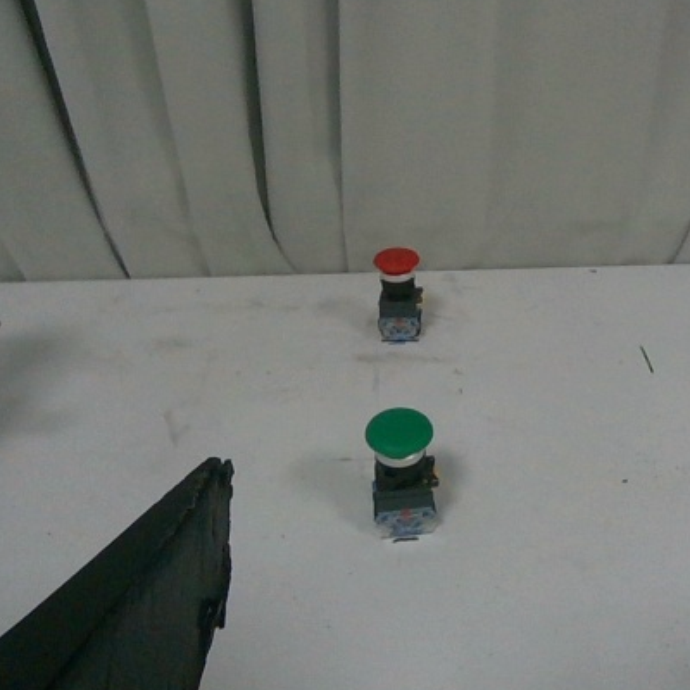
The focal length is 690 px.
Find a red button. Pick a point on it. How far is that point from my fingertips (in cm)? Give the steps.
Where the fingertips would meet: at (482, 461), depth ≈ 10.0 cm
Red button: at (399, 259), depth ≈ 56.4 cm
Ahead = object depth − fingertip depth = 56.4 − 10.0 = 46.4 cm
Right of the fingertips ≈ -3.2 cm
Down from the fingertips ≈ -6.1 cm
Total distance = √(ahead² + right² + down²) = √(46.4² + (-3.2)² + (-6.1)²) = 46.9 cm
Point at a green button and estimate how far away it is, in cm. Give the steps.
Location: (399, 432)
Opposite edges: (366, 432), (432, 432)
Span in pixels = 432 − 366 = 66 px
Physical span ≈ 3.9 cm
Depth = focal length × physical span / span in pixels = 690 × 3.9 / 66 = 40.8 cm
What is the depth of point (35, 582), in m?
0.401
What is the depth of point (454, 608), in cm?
37.8
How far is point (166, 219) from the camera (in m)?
0.656
